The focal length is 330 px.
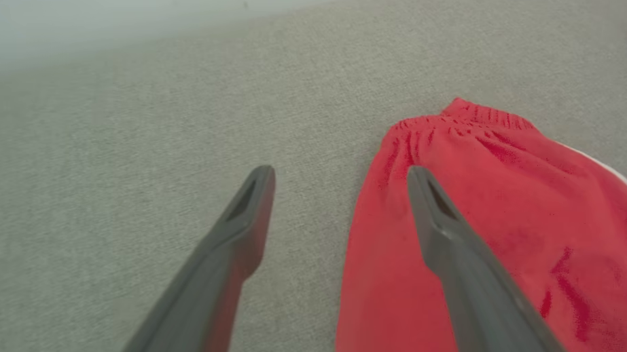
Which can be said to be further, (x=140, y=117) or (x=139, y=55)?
(x=139, y=55)

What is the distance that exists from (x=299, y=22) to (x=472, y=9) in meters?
0.19

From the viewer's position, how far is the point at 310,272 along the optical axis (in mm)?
206

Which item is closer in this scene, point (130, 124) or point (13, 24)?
point (130, 124)

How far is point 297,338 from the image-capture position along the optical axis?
19.1cm

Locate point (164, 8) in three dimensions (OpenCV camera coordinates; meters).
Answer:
(-0.201, -0.226, 0.433)

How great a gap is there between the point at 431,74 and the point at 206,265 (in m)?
0.27

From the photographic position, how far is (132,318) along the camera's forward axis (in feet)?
0.63

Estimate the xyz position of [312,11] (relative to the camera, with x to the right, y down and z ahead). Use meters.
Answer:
(-0.001, -0.176, 0.338)

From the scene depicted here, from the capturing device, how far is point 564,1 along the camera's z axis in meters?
0.35

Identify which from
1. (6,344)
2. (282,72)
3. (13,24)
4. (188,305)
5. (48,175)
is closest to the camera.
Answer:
(188,305)

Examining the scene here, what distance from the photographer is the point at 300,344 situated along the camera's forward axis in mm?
190

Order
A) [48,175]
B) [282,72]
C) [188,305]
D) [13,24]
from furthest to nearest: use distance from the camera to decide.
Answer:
[13,24]
[282,72]
[48,175]
[188,305]

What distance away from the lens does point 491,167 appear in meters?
0.19

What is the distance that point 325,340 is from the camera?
0.19 metres

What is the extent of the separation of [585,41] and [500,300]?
1.293ft

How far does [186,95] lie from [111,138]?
0.06 m

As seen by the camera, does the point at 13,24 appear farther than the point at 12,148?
Yes

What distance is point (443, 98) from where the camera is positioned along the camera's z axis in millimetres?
270

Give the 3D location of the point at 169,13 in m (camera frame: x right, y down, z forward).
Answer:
(-0.197, -0.224, 0.442)

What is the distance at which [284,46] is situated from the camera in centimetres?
30.4

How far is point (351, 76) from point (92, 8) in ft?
1.16

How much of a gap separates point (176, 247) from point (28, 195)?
0.11 m
